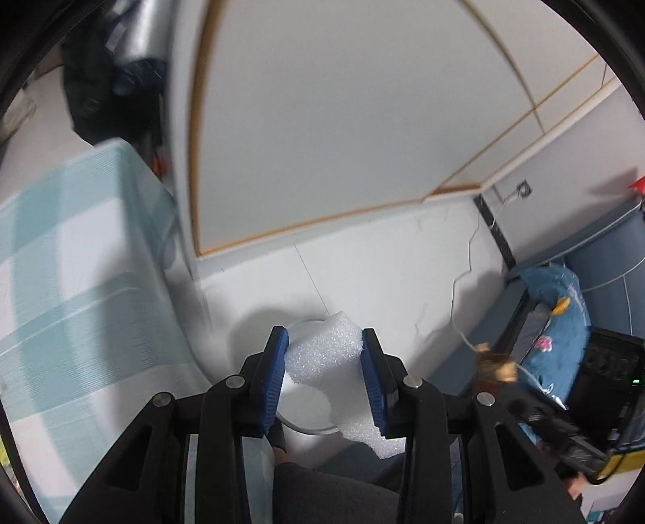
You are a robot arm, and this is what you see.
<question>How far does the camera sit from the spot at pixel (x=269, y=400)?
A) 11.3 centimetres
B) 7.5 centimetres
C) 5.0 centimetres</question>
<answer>B</answer>
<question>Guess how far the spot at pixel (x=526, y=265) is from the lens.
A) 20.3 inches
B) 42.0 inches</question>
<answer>B</answer>
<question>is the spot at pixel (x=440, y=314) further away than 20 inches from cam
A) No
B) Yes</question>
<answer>B</answer>
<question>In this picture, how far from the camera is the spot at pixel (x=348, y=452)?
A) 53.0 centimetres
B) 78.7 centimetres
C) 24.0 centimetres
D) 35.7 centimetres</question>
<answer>A</answer>
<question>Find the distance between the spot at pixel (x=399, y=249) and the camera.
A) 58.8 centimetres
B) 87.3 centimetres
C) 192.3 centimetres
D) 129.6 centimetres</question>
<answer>B</answer>
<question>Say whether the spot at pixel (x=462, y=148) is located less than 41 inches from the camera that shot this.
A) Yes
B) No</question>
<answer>A</answer>
